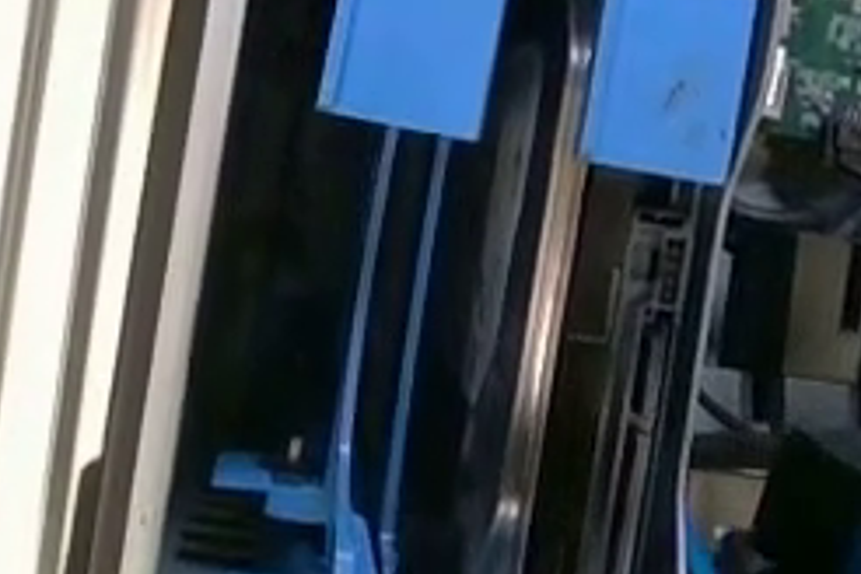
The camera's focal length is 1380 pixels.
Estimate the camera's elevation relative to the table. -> About 33.7 cm.
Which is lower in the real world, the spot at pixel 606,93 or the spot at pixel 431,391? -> The spot at pixel 431,391.
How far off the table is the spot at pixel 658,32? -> About 16.4 cm.
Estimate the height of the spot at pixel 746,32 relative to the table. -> About 16.3 cm.
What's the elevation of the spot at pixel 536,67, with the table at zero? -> About 14.7 cm.
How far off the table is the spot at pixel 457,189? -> About 12.6 cm.
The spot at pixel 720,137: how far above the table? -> About 16.3 cm.
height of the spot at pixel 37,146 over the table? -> About 0.0 cm.
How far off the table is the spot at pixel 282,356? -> About 12.5 cm.
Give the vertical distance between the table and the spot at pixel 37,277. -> About 0.0 cm.
